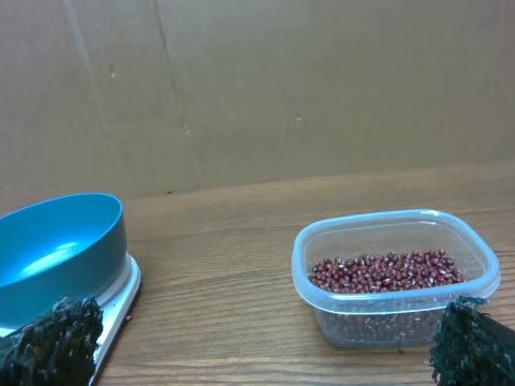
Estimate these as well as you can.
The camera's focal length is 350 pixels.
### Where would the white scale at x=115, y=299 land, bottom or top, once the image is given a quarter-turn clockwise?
Top

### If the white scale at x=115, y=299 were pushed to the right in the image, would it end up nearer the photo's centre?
Yes

